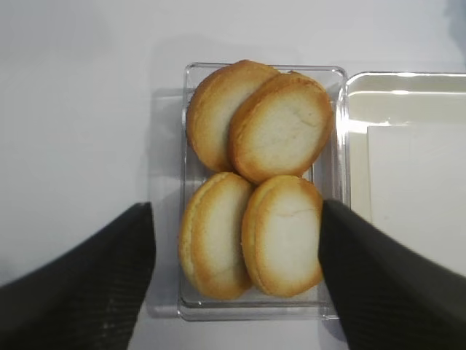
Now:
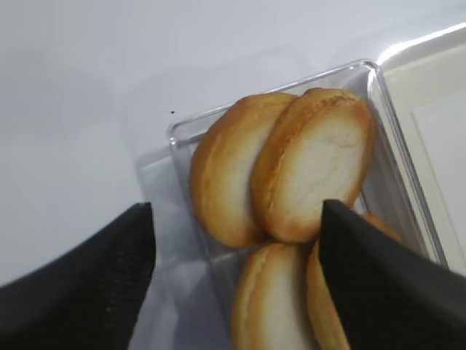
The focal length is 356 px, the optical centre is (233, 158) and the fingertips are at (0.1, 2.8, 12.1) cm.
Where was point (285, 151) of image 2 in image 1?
[261, 101]
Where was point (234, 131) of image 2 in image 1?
[231, 75]
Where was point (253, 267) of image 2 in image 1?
[214, 179]
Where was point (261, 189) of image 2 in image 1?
[236, 124]
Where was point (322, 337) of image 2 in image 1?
[245, 237]
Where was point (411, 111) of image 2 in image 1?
[364, 126]
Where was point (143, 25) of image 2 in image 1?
out of view
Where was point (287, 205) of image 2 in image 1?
[251, 144]
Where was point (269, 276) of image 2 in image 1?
[224, 188]
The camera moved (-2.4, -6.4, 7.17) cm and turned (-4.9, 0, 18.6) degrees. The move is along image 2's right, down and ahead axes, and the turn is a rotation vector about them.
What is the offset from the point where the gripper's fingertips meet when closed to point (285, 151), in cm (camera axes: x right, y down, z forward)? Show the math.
Same point in image 1: (261, 101)
Lens distortion: small
With the camera's turn undone = (261, 101) rotated by (4.9, 0, -18.6) degrees = (237, 64)
Shift in y = 64 - 151 = -87 px
Pixels from centre = 64 - 158 = -94 px
Depth = (focal length · move down - pixels from centre · move ahead) / shift = (356 · (-6.4) - (-94) · 7.17) / (-87) = (-2278.4 - (-673.98)) / (-87) = -1604.42 / (-87) = 18.4 cm
Right of the camera = (x - centre x) · depth / focal length = (285 - 233) · 18.4 / 356 = 2.7 cm
Down from the camera = (y - centre y) · depth / focal length = (151 - 158) · 18.4 / 356 = -0.4 cm
Offset = (right, down, depth) - fingertips = (2.7, -0.4, 18.4) - (0.1, 2.8, 12.1) = (2.6, -3.2, 6.3) cm
Between the fingers? no
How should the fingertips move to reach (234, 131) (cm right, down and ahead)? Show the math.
Same point in image 1: (231, 75)
Lens distortion: small
With the camera's turn undone = (231, 75) rotated by (4.9, 0, -18.6) degrees = (199, 48)
Shift in y = 48 - 131 = -83 px
Pixels from centre = 48 - 158 = -110 px
Depth = (focal length · move down - pixels from centre · move ahead) / shift = (356 · (-6.4) - (-110) · 7.17) / (-83) = (-2278.4 - (-788.7)) / (-83) = -1489.7 / (-83) = 17.9 cm
Right of the camera = (x - centre x) · depth / focal length = (234 - 233) · 17.9 / 356 = 0.1 cm
Down from the camera = (y - centre y) · depth / focal length = (131 - 158) · 17.9 / 356 = -1.4 cm
Offset = (right, down, depth) - fingertips = (0.1, -1.4, 17.9) - (0.1, 2.8, 12.1) = (0.0, -4.2, 5.8) cm
Between the fingers? no
